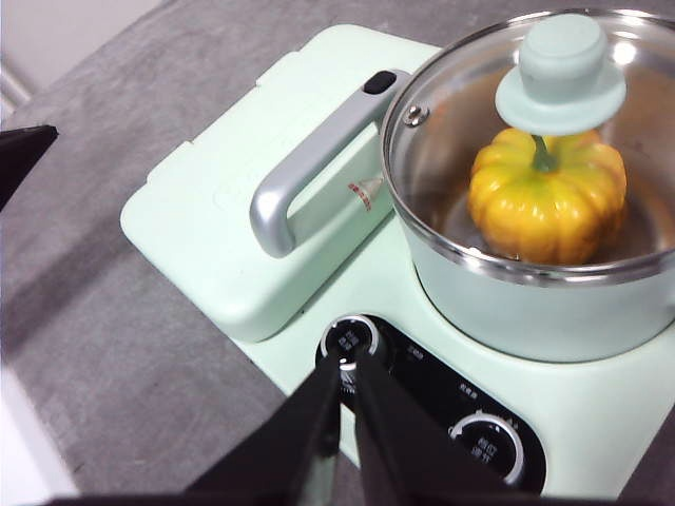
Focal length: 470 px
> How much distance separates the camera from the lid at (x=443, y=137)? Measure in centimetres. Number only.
27.5
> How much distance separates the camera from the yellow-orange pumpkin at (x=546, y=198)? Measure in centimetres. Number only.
23.9
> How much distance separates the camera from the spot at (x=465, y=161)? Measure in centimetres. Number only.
28.9
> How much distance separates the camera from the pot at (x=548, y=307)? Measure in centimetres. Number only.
19.5
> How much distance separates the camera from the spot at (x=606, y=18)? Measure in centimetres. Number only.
23.6
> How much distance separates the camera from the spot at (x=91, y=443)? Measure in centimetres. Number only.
35.6
